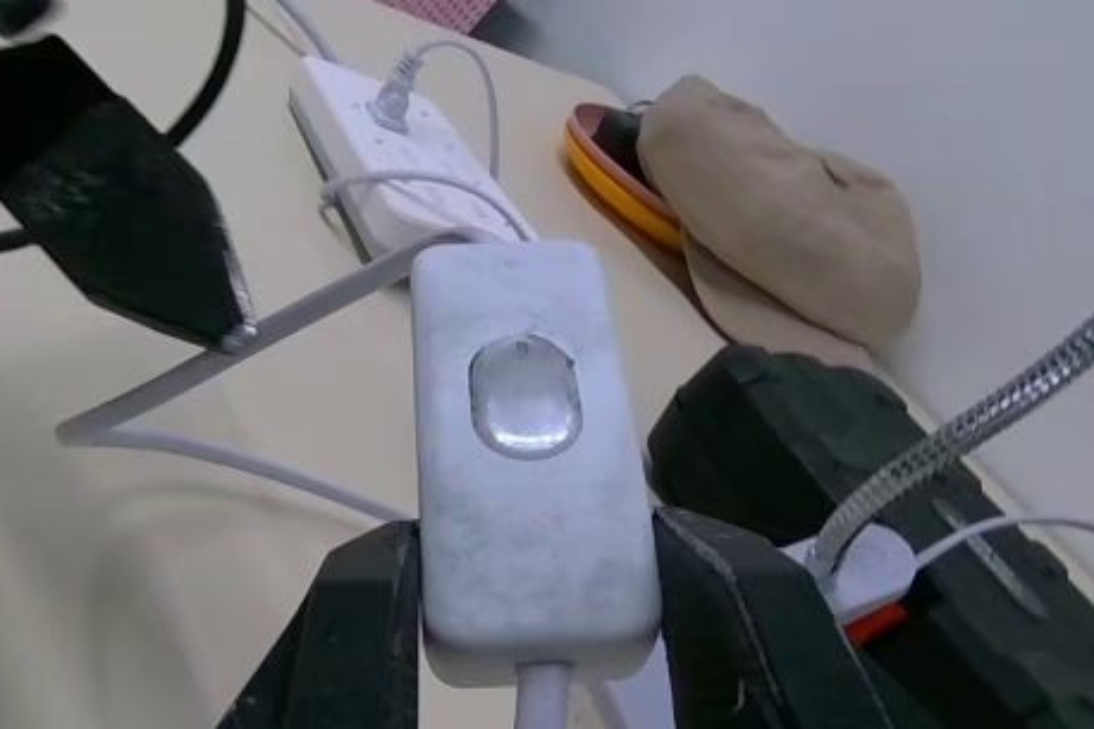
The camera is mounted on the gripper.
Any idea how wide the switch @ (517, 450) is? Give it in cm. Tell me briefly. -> Just about 1.2 centimeters.
